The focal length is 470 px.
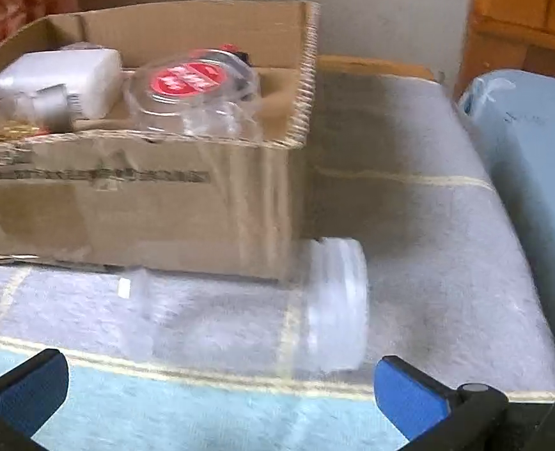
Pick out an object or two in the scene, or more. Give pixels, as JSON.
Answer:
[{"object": "clear lidless plastic jar", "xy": [252, 313]}]

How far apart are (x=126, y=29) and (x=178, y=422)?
1.123 feet

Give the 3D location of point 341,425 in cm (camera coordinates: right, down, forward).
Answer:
(2.7, 7.8, 17.6)

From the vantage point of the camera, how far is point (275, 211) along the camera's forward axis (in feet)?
0.64

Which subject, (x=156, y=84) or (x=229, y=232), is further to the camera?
(x=156, y=84)

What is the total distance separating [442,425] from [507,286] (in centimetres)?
18.0

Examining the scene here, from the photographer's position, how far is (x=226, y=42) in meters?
0.39

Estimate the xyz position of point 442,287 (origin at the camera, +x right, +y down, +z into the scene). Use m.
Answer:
(0.084, 0.030, 0.230)

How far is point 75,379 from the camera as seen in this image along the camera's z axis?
0.19 meters

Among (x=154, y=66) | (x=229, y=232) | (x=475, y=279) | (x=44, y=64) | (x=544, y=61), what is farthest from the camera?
(x=544, y=61)

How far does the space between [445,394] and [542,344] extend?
0.464 feet

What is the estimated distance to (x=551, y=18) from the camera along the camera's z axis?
2.030ft

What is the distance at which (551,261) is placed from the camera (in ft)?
1.35

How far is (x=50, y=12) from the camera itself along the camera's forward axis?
2.174 feet

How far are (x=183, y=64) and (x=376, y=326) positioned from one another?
194mm

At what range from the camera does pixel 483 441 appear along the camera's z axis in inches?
2.92

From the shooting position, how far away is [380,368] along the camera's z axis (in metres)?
0.13

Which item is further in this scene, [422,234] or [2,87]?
[2,87]
